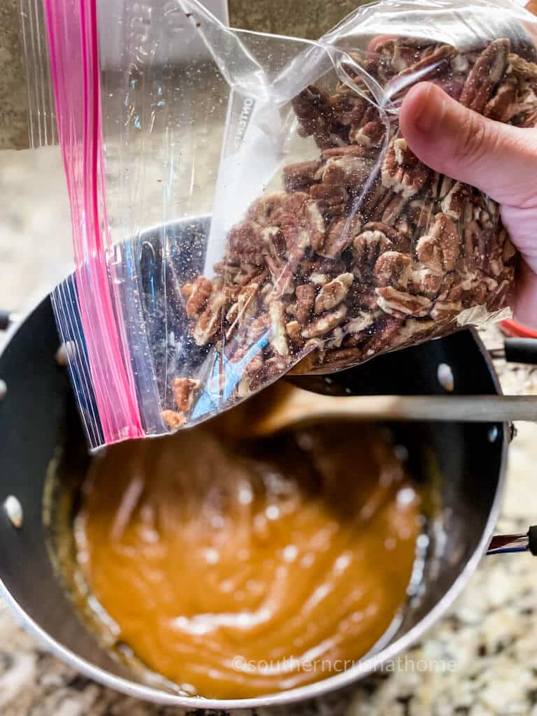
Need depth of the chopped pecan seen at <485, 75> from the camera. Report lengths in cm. 34.0 cm
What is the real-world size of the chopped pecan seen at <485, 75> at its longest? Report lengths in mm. 30 mm
